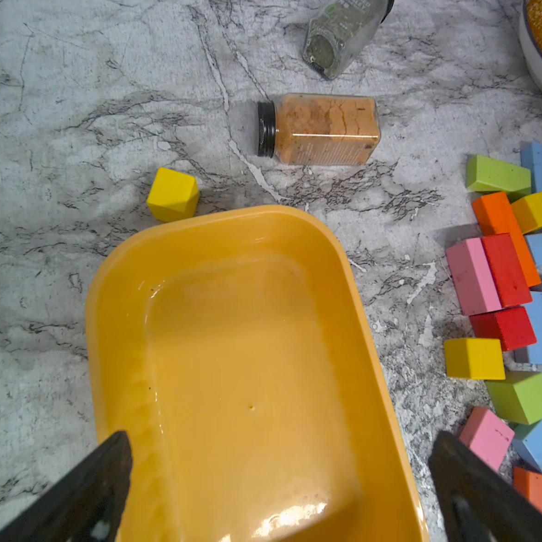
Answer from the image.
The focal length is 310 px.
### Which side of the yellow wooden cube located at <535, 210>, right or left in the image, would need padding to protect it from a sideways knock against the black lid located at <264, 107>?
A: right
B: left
B

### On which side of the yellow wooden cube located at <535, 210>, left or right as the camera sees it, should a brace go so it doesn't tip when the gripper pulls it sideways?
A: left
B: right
A

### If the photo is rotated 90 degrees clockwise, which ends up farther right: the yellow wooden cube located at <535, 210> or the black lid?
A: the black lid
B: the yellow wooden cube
A

